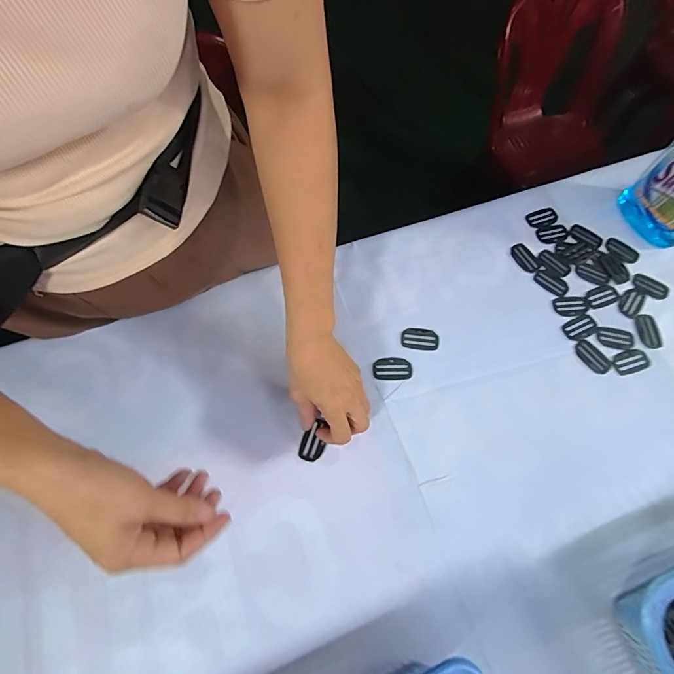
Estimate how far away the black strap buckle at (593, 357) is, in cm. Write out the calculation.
Endpoints: (577, 342), (607, 372)
Actual size ≈ 5.4 cm
Size in the image = sqrt((607 - 577)^2 + (372 - 342)^2) = 42 px
Focal length ≈ 390 px
Distance from the camera = focal length * actual size / size in the image = 390 * 5.4 / 42 = 50.1 cm
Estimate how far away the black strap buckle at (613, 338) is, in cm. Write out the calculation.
Endpoints: (596, 335), (634, 342)
Actual size ≈ 5.0 cm
Size in the image = sqrt((634 - 596)^2 + (342 - 335)^2) = 39 px
Distance from the camera = focal length * actual size / size in the image = 390 * 5.0 / 39 = 50.0 cm
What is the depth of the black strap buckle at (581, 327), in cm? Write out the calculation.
Endpoints: (564, 335), (594, 320)
Actual size ≈ 4.3 cm
Size in the image = sqrt((594 - 564)^2 + (335 - 320)^2) = 34 px
Distance from the camera = focal length * actual size / size in the image = 390 * 4.3 / 34 = 49.3 cm
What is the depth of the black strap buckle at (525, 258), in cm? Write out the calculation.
Endpoints: (513, 245), (536, 272)
Actual size ≈ 4.9 cm
Size in the image = sqrt((536 - 513)^2 + (272 - 245)^2) = 35 px
Distance from the camera = focal length * actual size / size in the image = 390 * 4.9 / 35 = 54.6 cm
